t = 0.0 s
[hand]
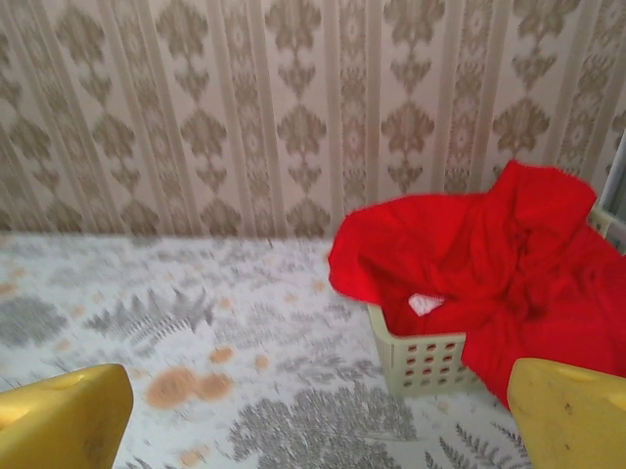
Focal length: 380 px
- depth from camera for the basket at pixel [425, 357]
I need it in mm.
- 304 mm.
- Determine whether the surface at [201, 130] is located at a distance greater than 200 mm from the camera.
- Yes.
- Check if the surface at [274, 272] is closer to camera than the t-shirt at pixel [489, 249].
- No.
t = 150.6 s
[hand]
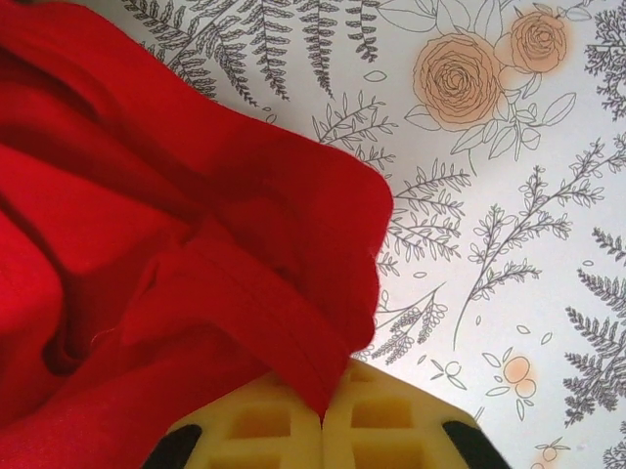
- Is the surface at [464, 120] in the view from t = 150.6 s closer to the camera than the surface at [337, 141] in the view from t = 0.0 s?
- Yes.
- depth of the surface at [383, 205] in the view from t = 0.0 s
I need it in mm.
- 457 mm.
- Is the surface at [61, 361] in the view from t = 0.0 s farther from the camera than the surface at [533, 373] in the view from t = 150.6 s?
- Yes.
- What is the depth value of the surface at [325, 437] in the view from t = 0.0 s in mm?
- 313 mm.
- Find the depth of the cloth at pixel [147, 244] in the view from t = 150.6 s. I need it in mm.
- 136 mm.
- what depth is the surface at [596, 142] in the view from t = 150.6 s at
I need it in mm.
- 170 mm.
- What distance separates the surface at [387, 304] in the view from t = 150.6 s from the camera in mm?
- 160 mm.
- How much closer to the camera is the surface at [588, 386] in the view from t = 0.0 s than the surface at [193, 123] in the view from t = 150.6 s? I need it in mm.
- 68 mm.
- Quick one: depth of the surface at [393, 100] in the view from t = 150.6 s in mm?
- 157 mm.
